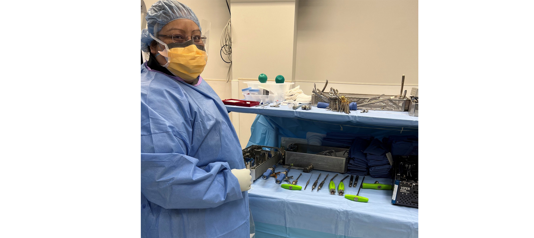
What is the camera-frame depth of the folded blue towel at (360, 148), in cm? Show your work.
Opposite edges: (360, 138), (357, 158)
True size across the view ≈ 14.7 cm
Size in pixels = √((360 − 357)² + (158 − 138)²) = 20 px
Focal length ≈ 300 px
Distance = focal length × true size / size in pixels = 300 × 14.7 / 20 = 220.5 cm
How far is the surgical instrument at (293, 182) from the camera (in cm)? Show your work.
Opposite edges: (280, 186), (301, 186)
True size across the view ≈ 12.6 cm
Size in pixels = 301 − 280 = 21 px
Distance = focal length × true size / size in pixels = 300 × 12.6 / 21 = 180.0 cm
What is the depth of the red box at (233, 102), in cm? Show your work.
Opposite edges: (223, 99), (242, 101)
True size across the view ≈ 13.1 cm
Size in pixels = √((242 − 223)² + (101 − 99)²) = 19 px
Distance = focal length × true size / size in pixels = 300 × 13.1 / 19 = 206.8 cm
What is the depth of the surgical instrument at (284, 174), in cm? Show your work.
Opposite edges: (293, 163), (275, 182)
True size across the view ≈ 16.9 cm
Size in pixels = √((293 − 275)² + (182 − 163)²) = 26 px
Distance = focal length × true size / size in pixels = 300 × 16.9 / 26 = 195.0 cm
